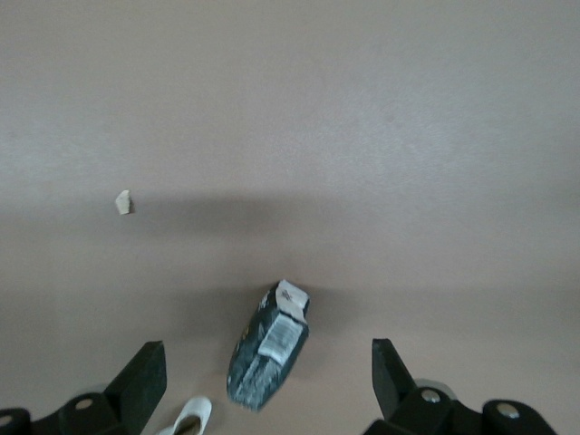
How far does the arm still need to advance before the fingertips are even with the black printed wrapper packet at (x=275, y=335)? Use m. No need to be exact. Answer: approximately 0.04 m
